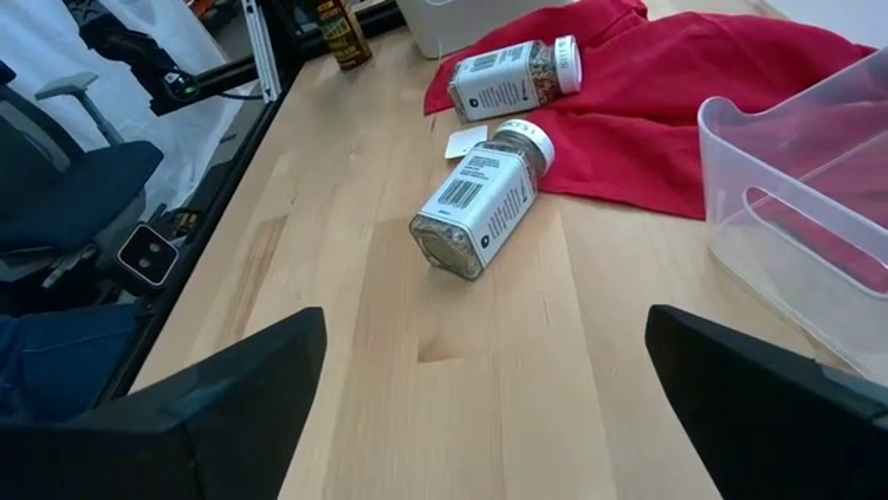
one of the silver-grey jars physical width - 5.4 cm
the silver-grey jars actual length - 11.3 cm
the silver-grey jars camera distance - 26.8 cm
